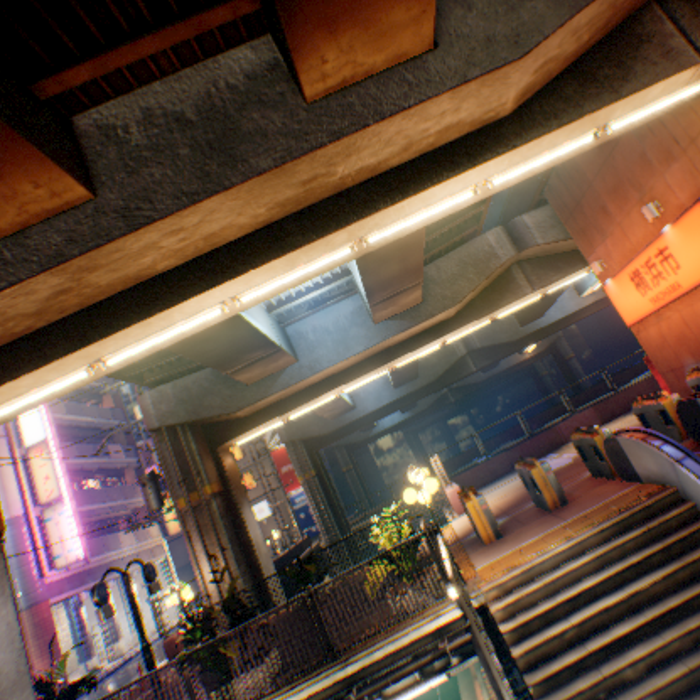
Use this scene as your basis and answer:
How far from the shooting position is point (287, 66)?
7700mm

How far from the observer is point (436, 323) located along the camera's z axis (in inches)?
877

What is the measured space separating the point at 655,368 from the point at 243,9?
16551mm

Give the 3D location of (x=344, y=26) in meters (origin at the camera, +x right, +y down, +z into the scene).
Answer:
(-0.06, -4.20, 6.54)

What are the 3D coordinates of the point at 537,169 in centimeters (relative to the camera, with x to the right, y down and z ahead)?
(361, -348, 982)

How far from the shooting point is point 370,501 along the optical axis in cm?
6822

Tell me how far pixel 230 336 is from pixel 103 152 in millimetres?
8236

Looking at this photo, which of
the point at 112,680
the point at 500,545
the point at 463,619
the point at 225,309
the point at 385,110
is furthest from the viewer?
the point at 112,680

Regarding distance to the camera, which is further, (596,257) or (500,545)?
(596,257)

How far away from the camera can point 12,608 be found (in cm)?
965

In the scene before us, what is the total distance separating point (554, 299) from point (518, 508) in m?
25.1

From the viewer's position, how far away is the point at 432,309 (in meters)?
21.1

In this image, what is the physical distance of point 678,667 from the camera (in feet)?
24.9

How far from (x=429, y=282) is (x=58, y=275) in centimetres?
1547

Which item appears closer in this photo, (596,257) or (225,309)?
(225,309)

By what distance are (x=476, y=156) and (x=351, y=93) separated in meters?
2.44

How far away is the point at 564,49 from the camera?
8.05 m

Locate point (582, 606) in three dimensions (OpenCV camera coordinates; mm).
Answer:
(3783, 4066, 9061)

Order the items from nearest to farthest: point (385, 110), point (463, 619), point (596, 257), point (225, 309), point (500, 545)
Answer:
point (385, 110)
point (225, 309)
point (463, 619)
point (500, 545)
point (596, 257)

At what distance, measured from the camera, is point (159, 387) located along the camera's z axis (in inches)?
859

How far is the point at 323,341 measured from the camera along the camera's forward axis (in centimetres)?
2137

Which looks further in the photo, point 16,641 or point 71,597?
point 71,597

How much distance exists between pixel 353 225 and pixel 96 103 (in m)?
4.36
